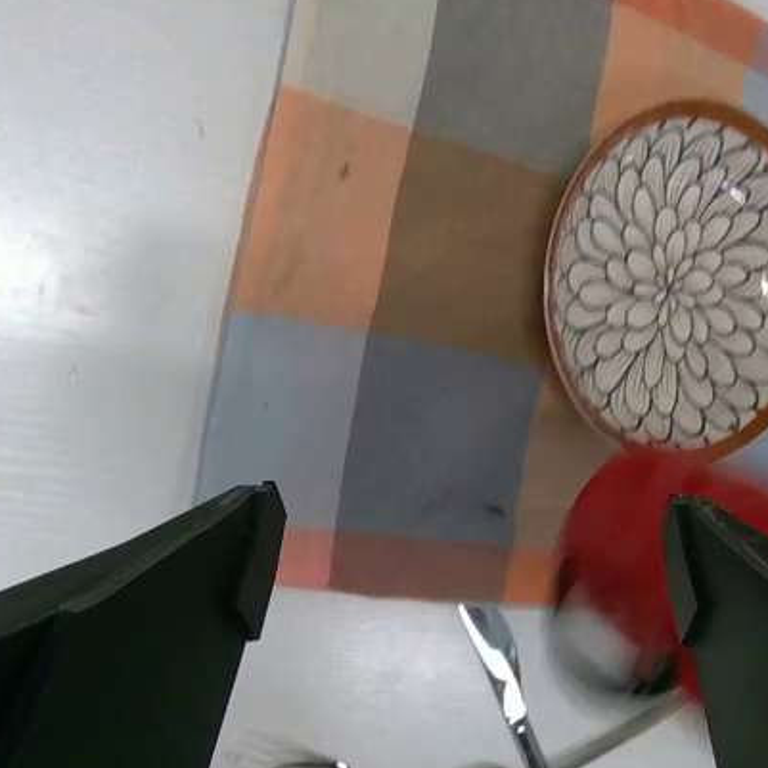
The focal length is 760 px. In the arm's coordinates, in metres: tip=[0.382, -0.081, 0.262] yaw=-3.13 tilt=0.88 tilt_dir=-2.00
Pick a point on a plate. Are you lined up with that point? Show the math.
Plate: at (688, 274)
Spot straight below the gripper: (260, 406)
Offset right in the image ≈ 0.253 m
Offset up in the image ≈ 0.074 m
Image right, in the arm's axes = (cos(yaw), sin(yaw)) = (cos(-3.13), sin(-3.13)) = (-1.000, -0.012)
Image up, in the arm's axes = (-sin(yaw), cos(yaw)) = (0.012, -1.000)
Move = offset right * image right + offset up * image up = 0.253 * (-1.000, -0.012) + 0.074 * (0.012, -1.000) = (-0.252, -0.077) m
Goal = tip + move = (0.382, -0.081) + (-0.252, -0.077) = (0.130, -0.158) m
Distance to move = sqrt((-0.252)^2 + (-0.077)^2) = 0.264 m
Lined up (within 0.02 m)? 0.264 >= 0.02, so no
